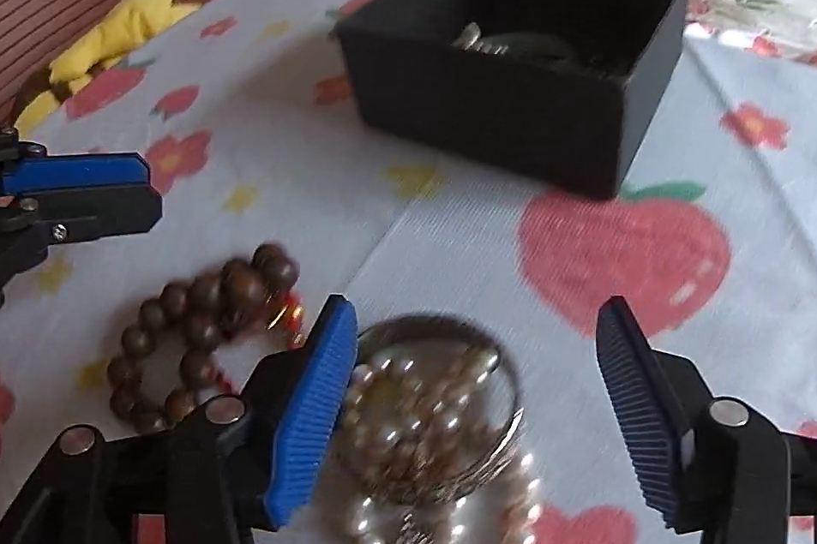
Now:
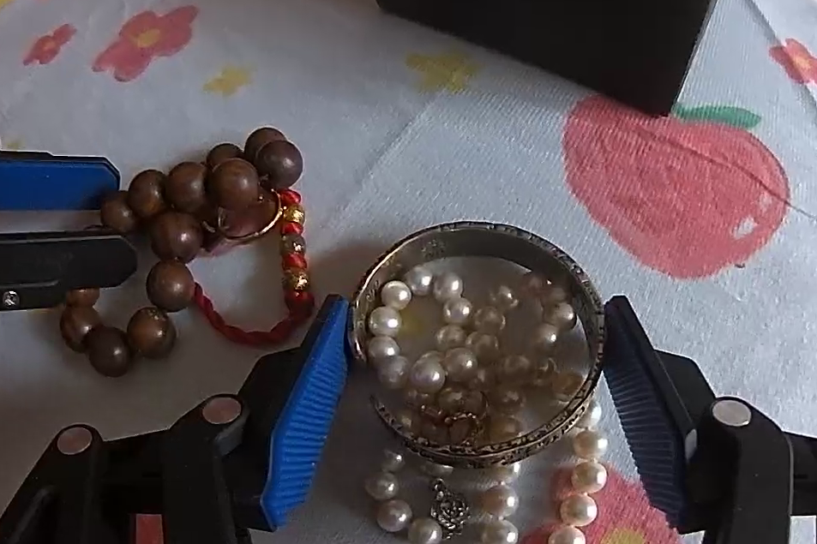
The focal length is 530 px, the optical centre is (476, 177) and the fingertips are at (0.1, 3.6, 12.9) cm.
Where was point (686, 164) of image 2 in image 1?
[629, 241]
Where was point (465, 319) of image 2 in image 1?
[416, 391]
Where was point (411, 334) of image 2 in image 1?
[373, 406]
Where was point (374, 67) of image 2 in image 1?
[359, 180]
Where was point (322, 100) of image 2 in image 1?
[316, 214]
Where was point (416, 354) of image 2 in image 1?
[377, 420]
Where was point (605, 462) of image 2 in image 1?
[540, 499]
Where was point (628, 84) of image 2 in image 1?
[574, 178]
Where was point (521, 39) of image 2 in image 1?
[481, 146]
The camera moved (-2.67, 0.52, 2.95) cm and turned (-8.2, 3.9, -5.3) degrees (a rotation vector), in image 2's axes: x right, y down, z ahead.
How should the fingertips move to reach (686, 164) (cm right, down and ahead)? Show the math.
In image 1: (629, 241)
Lens distortion: too large to triangulate
Depth by eye ≈ 16.4 cm
Right of the camera ≈ 6.9 cm
Down from the camera ≈ -0.4 cm
Offset = (right, down, depth) - fingertips = (6.9, -0.4, 16.4) - (0.1, 3.6, 12.9) = (6.8, -4.0, 3.5) cm
Would the fingertips close on that exact spot? no
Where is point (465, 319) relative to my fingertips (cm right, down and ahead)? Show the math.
In image 1: (416, 391)
Lens distortion: small
Corrected for the turn = (416, 391) rotated by (8.2, -3.9, 5.3) degrees = (367, 301)
Disparity in x = 367 - 465 = -98 px
Pixels from centre = 367 - 476 = -109 px
Depth = (focal length × move right - pixels from centre × move ahead) / disparity = (530 × (-2.67) - (-109) × 2.95) / (-98) = (-1415.1 - (-321.55)) / (-98) = -1093.55 / (-98) = 11.2 cm
Right of the camera = (x - centre x) × depth / focal length = (465 - 476) × 11.2 / 530 = -0.2 cm
Down from the camera = (y - centre y) × depth / focal length = (319 - 177) × 11.2 / 530 = 3.0 cm
Offset = (right, down, depth) - fingertips = (-0.2, 3.0, 11.2) - (0.1, 3.6, 12.9) = (-0.3, -0.6, -1.7) cm
Would the fingertips close on that exact spot? yes
